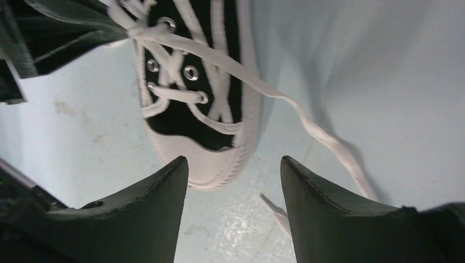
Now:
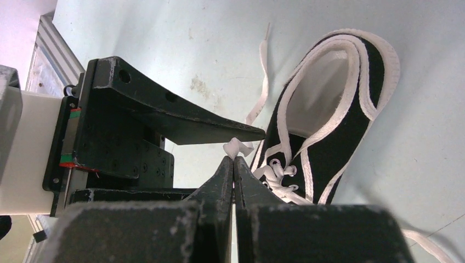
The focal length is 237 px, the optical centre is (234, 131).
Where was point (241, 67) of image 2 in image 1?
[83, 71]
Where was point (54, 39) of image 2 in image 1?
out of view
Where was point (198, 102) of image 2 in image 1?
[69, 124]
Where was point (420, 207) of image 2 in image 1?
[281, 141]
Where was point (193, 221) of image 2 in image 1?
on the gripper
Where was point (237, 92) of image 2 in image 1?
[92, 99]
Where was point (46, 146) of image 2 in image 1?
out of view
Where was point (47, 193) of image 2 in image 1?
out of view
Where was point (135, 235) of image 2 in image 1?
on the gripper
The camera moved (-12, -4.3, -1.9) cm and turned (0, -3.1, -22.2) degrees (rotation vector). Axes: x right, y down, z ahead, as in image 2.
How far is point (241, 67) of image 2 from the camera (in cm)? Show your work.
In image 1: (83, 71)
Lens distortion: small
Without the rotation = (83, 71) rotated by (0, 3.1, 22.2) degrees = (133, 24)
Disparity in x = 133 - 241 = -108 px
Pixels from centre = 133 - 234 = -101 px
Depth = (focal length * move right - pixels from centre * move ahead) / disparity = (237 * (-12) - (-101) * (-1.9)) / (-108) = (-2844 - 191.9) / (-108) = -3035.9 / (-108) = 28.1 cm
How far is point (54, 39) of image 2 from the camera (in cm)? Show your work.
In image 1: out of view, so can't triangulate
Estimated depth ≈ 50.0 cm
